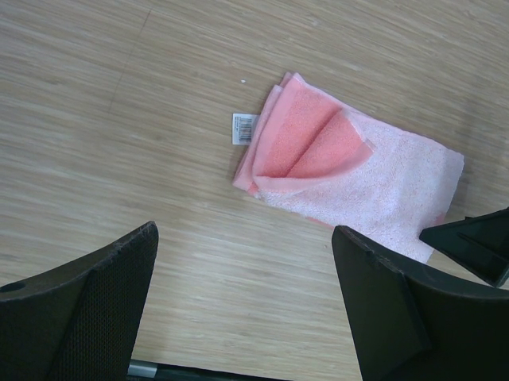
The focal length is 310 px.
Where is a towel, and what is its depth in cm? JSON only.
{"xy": [322, 162], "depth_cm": 30.8}
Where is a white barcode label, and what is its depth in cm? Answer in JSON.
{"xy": [242, 122], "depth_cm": 31.1}
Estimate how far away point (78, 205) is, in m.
0.287
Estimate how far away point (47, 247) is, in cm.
28.5
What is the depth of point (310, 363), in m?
0.349
